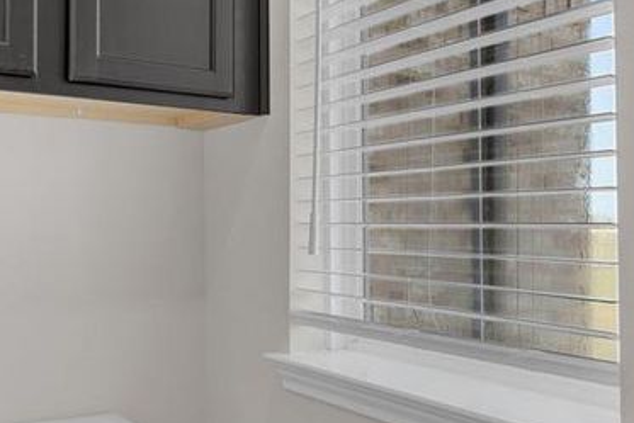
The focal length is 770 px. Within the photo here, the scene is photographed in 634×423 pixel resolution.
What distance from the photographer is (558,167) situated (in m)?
1.12

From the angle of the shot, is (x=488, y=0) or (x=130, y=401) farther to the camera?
(x=130, y=401)

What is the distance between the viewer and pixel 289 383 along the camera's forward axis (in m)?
1.48

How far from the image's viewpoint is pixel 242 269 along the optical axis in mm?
1701

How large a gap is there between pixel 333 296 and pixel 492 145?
0.42 m

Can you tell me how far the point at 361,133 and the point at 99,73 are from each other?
49 centimetres

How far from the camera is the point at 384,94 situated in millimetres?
1343

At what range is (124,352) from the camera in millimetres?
1752

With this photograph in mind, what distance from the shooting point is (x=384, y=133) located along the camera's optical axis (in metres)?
1.45

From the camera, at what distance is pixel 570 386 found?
109 centimetres

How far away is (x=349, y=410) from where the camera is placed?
4.32ft

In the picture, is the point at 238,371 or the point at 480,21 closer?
the point at 480,21

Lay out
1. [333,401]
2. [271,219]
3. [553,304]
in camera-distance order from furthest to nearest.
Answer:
[271,219] → [333,401] → [553,304]

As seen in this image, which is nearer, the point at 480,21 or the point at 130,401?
the point at 480,21

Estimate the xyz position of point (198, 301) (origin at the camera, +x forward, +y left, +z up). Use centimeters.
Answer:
(185, 28, -22)

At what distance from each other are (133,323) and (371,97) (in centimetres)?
80

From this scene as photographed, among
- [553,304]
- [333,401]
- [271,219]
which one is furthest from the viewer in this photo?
[271,219]

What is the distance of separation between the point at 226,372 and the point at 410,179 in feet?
2.22

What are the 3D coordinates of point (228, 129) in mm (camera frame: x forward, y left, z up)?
(1770, 200, 183)

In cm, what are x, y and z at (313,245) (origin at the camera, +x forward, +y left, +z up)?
(145, 1, -7)

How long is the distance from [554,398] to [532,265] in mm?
195

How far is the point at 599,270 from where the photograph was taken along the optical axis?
1042 mm

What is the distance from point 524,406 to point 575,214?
0.28 m
